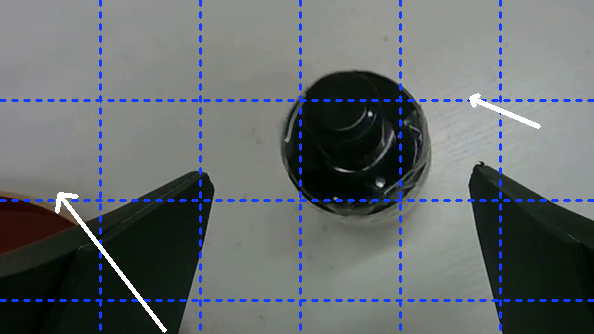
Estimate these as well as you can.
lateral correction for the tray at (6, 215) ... Left.
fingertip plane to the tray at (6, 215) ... 6 cm.
